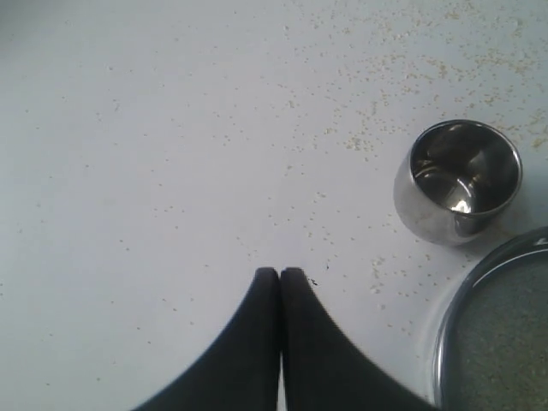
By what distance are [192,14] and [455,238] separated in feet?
1.16

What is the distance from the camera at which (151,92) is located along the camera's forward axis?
0.42 m

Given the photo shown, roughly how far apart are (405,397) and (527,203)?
32.2 cm

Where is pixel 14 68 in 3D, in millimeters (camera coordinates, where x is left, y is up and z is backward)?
(279, 127, -459)

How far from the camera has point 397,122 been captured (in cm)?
37.2

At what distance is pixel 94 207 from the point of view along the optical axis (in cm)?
37.4

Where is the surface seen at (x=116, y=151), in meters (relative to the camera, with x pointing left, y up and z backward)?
(0.147, 0.032, -0.397)

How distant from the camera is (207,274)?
0.34 meters

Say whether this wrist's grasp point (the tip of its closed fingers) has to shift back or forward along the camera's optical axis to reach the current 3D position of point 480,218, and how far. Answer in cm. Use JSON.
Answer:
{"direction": "forward", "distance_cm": 14.0}

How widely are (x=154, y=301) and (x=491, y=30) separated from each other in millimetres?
382

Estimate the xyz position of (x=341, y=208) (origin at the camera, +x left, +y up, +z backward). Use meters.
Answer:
(-0.056, -0.018, -0.347)

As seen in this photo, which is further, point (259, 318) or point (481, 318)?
point (481, 318)

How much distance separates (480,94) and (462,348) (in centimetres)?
21.4

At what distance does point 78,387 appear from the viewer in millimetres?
312

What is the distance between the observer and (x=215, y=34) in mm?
445

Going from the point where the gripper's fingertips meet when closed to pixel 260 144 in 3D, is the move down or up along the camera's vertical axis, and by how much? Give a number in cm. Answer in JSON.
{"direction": "up", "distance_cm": 7.0}

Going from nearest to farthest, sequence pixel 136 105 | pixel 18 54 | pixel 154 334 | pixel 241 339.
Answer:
pixel 241 339 < pixel 154 334 < pixel 136 105 < pixel 18 54

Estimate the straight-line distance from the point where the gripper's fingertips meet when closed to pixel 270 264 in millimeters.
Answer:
217

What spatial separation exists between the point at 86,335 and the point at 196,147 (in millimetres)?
177

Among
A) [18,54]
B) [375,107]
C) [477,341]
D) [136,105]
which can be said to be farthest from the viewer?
[18,54]

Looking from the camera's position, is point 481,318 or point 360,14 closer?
point 481,318

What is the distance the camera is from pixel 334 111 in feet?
1.26

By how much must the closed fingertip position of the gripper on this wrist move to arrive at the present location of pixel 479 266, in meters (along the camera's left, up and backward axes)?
(-0.131, -0.020, -0.154)

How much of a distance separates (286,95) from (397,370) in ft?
0.82

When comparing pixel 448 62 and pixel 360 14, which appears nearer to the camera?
pixel 448 62

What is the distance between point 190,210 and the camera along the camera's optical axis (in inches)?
14.25

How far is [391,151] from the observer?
36.2 cm
